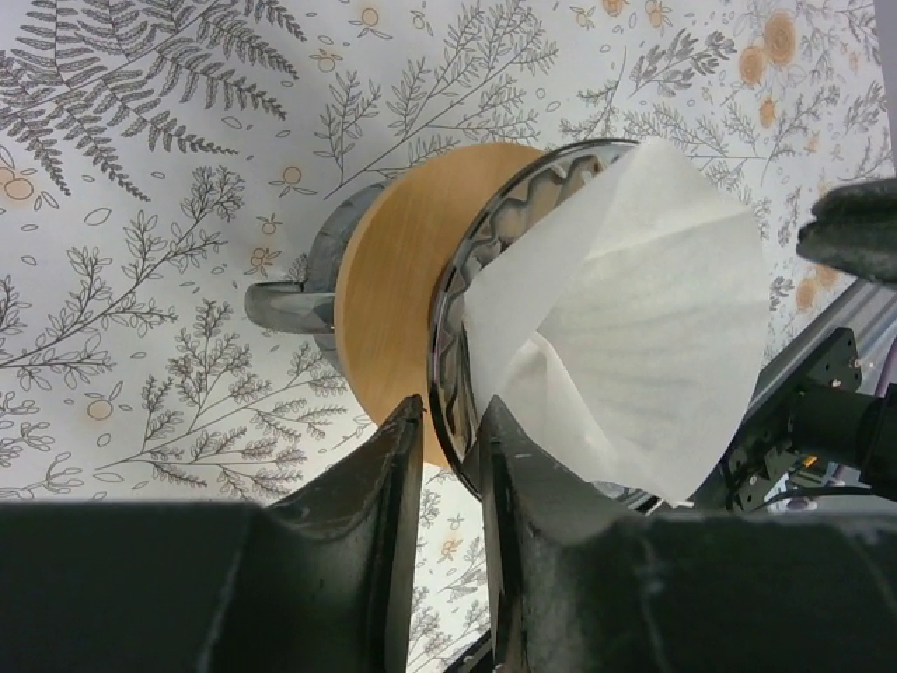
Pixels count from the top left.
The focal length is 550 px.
**Question:** How far should the hand move laterally to line up with the paper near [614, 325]? I need it in m.
**Answer:** It's 0.048 meters right.

**Question:** Tell me how far into the scene the paper sits, measured from the camera. I need it in m.
**Answer:** 0.161 meters.

